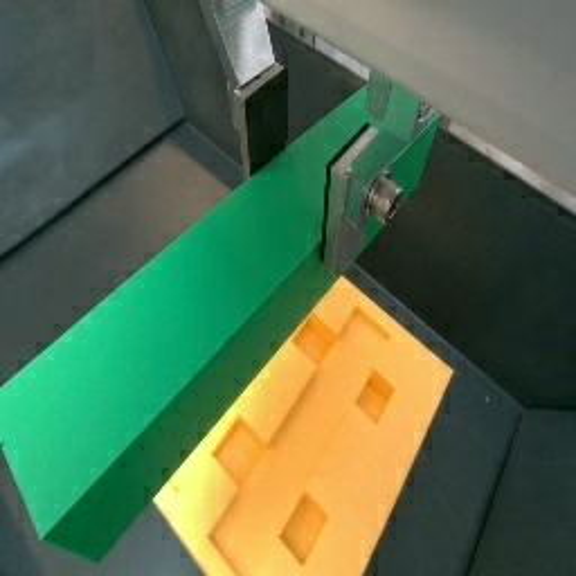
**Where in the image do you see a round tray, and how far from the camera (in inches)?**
Not in this picture

